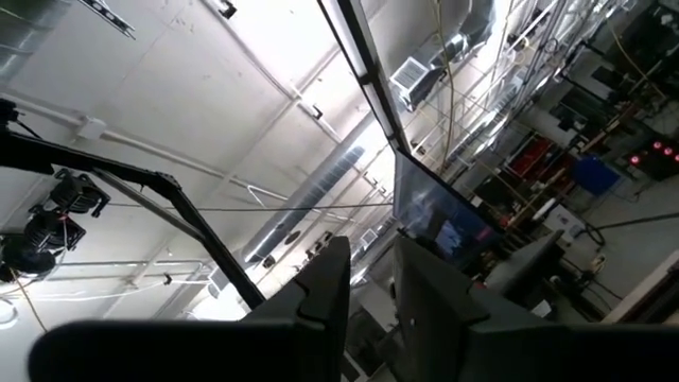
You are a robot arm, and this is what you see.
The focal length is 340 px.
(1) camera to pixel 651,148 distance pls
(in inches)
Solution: 157.3 in.
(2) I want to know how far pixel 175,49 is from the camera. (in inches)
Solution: 80.5 in.
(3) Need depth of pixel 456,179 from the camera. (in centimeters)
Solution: 502.2 cm.
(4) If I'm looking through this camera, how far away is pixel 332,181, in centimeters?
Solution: 385.7 cm.
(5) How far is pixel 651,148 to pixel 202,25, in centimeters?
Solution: 489.1 cm.
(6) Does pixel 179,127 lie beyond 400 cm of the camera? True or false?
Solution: False.
